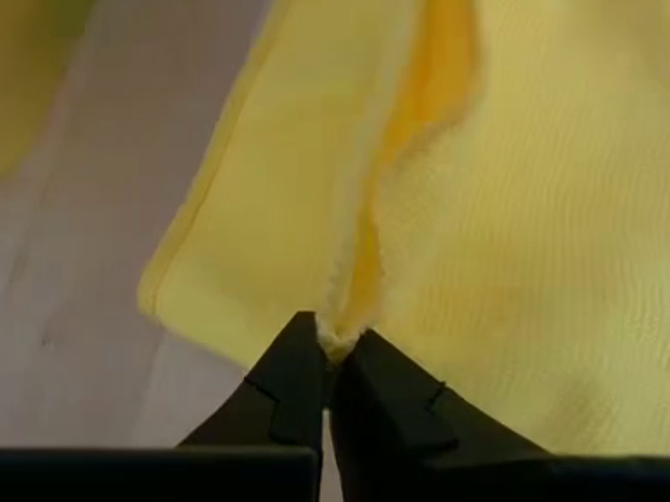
I need to know if the point at <632, 307> is closer than 3 inches to the camera.
No.

From this vantage point, how far off is the point at <527, 232> in inches?
5.7 inches.

Give an estimate of the distance between the point at <111, 220> and the point at <632, 307>. I need it in inches.
5.3 inches.

Find the depth of the point at <199, 0>. I need it in inches.
6.7 inches.

what's the real distance the point at <592, 21> to the point at <286, 296>
I need it in inches.
4.5 inches.

